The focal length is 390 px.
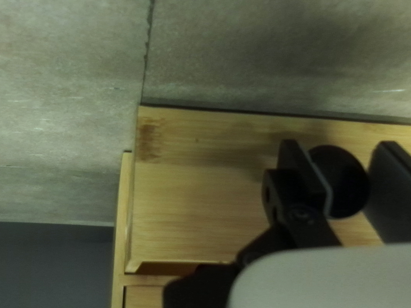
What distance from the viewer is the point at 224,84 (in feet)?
0.587

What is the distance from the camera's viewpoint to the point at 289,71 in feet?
0.559

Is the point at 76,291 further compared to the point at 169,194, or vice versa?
the point at 76,291

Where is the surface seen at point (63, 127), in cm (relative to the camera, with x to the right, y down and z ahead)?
(-8.2, -1.5, 22.5)

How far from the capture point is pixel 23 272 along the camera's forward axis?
579mm

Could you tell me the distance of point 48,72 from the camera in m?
0.167

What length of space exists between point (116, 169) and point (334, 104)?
0.171 m

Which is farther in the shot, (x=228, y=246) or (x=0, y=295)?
(x=0, y=295)

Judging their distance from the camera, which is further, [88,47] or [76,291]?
[76,291]

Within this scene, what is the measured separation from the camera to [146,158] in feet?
0.562

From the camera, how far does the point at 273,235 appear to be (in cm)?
11.6

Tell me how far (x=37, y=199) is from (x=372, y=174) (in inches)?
14.00

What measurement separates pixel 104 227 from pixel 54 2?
1.728ft

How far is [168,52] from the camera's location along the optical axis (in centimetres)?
15.5

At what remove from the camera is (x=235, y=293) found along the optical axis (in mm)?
78

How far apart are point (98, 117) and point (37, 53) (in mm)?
64

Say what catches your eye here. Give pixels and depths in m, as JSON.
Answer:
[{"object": "round knob", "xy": [345, 188], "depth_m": 0.161}]

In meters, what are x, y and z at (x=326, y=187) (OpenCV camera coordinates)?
(0.037, 0.010, 0.125)
